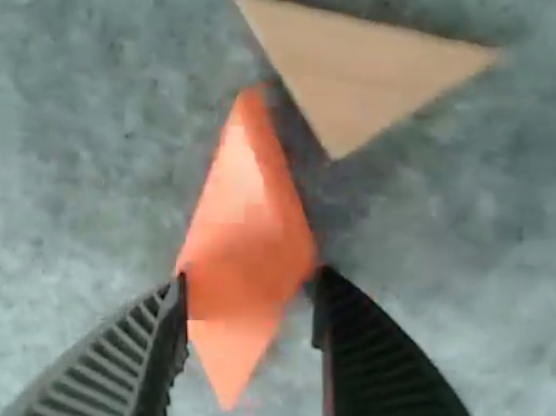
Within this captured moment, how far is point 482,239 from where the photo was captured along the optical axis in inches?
4.62

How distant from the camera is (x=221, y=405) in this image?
135mm

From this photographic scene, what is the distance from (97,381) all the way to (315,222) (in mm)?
54

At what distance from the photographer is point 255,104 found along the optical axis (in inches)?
4.25

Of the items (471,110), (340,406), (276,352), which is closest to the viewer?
(340,406)

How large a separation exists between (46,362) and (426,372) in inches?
3.61

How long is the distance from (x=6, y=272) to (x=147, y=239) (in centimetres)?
3.5

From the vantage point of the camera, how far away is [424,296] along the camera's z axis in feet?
0.402

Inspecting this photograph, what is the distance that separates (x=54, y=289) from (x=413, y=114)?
88mm

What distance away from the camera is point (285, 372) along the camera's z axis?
0.430ft

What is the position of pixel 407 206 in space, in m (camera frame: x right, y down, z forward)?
(0.027, 0.000, 0.115)

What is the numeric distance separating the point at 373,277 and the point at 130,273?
5.4 centimetres

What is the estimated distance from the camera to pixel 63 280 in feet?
0.406

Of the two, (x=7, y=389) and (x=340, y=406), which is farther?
(x=7, y=389)

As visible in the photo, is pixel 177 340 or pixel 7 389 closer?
pixel 177 340

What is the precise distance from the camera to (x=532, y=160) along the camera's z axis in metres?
0.111

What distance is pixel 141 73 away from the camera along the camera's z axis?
4.21 inches

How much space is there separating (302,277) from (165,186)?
35 mm

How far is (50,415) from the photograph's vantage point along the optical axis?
8.2cm

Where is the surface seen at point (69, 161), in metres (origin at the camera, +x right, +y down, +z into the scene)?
(-0.044, -0.010, 0.114)

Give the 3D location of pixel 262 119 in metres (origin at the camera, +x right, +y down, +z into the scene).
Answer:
(-0.003, -0.017, 0.109)

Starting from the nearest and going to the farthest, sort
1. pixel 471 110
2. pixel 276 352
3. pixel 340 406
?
pixel 340 406
pixel 471 110
pixel 276 352

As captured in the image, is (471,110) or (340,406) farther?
(471,110)
